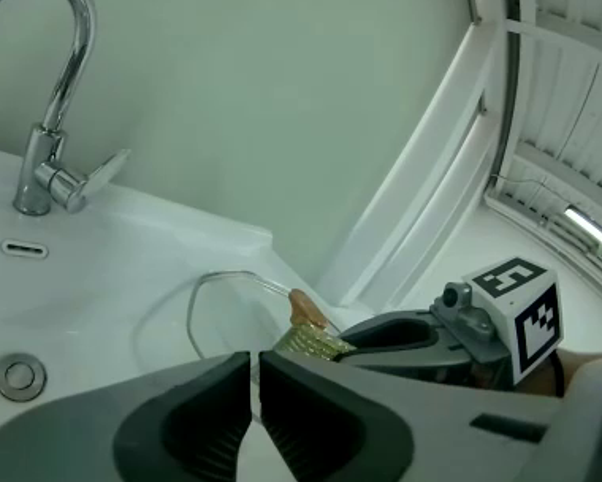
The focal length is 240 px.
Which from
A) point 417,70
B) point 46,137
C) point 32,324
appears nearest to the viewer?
point 46,137

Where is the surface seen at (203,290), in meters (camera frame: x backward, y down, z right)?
(-0.347, 0.080, -0.150)

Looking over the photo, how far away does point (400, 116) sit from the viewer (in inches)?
43.25

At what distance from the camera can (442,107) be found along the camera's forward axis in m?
1.243

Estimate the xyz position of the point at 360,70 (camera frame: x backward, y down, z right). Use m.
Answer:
(-0.749, -0.594, 0.232)

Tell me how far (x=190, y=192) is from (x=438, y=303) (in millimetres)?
569

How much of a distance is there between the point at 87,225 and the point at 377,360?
37.6 cm

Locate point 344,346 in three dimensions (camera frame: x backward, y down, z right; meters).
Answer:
(-0.188, 0.085, 0.037)

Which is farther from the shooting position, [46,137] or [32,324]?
[32,324]

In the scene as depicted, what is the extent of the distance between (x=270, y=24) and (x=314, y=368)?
2.242 ft

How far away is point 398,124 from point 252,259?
3.395 ft

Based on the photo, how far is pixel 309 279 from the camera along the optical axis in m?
1.380

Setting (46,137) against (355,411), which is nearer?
(355,411)

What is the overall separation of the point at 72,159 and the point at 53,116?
9.55 inches

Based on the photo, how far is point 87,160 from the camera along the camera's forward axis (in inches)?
13.53

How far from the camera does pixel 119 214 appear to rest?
1.014 feet

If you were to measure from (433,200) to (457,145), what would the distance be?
2.938 feet

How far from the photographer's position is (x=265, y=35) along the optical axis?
467mm

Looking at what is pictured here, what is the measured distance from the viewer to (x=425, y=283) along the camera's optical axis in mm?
3442

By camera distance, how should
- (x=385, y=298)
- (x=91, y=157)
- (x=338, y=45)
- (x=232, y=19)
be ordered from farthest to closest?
(x=385, y=298)
(x=338, y=45)
(x=232, y=19)
(x=91, y=157)

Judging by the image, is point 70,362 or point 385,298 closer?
point 70,362

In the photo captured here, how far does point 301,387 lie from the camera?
3.04 inches

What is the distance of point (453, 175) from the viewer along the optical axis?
2.106 metres
